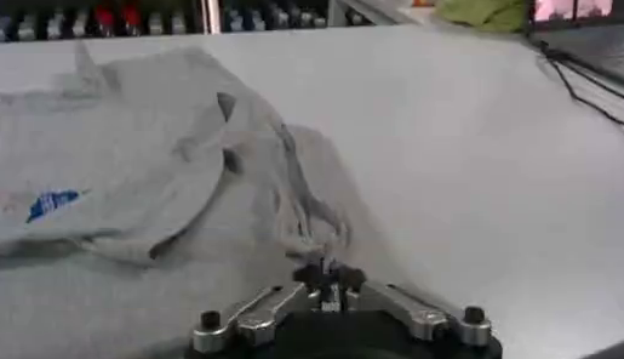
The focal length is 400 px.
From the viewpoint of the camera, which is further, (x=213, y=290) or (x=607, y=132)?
(x=607, y=132)

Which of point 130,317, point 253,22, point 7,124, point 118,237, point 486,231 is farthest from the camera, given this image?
point 253,22

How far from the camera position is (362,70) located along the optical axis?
1.804 feet

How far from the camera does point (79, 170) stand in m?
0.337

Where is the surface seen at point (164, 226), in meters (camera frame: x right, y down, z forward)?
(-0.103, 0.032, 0.279)

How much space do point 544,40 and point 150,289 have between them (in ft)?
2.336

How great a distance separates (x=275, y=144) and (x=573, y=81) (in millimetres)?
470

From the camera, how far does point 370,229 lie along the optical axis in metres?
0.302

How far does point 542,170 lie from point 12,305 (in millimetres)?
431

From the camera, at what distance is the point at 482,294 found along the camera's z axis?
259 mm

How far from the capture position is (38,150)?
1.172 ft

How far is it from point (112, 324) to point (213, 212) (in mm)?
101

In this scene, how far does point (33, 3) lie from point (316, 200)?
149.7 centimetres

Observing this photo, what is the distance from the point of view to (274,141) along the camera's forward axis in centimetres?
35.7

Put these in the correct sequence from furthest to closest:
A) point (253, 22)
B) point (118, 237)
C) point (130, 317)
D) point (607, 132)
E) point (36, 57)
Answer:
1. point (253, 22)
2. point (36, 57)
3. point (607, 132)
4. point (118, 237)
5. point (130, 317)

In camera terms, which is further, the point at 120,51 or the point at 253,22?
the point at 253,22

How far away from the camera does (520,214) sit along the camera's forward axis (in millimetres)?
327

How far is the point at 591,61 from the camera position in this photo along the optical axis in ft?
1.977

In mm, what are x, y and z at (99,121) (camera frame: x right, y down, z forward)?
(-210, -57, 401)

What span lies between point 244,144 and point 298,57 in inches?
10.42

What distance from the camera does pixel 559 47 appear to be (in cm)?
64.2

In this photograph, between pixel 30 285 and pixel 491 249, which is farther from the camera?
pixel 491 249

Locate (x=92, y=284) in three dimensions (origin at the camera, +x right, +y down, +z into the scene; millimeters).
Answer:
(-135, 64, 245)
